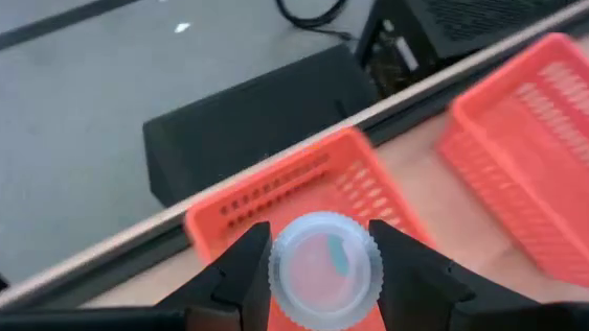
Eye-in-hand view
Relative to the camera, the spot at pixel (506, 131) sits at a depth of 273 millimetres.
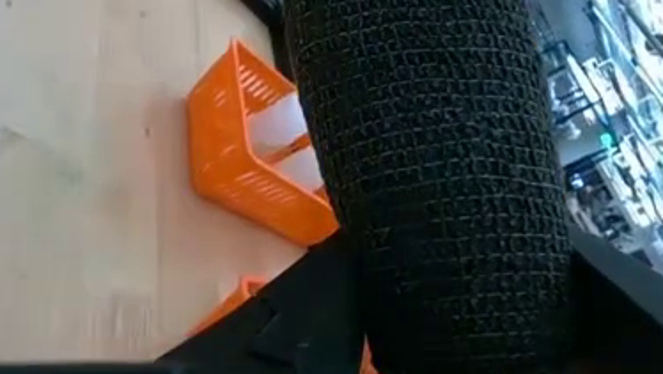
Relative to the camera, the spot at pixel (156, 71) sits at a depth of 416 millimetres.
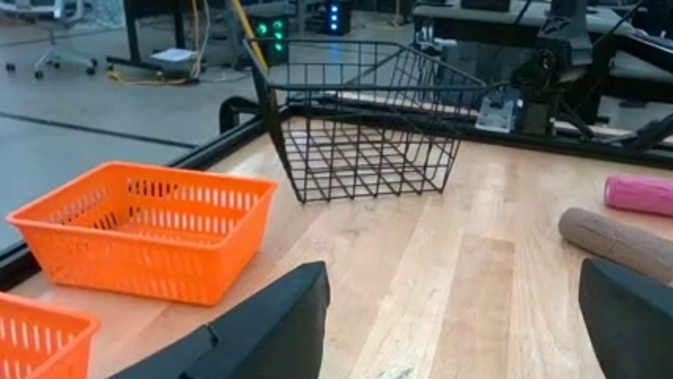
Relative to the camera, the spot at pixel (552, 313) sits at a depth of 364 millimetres.
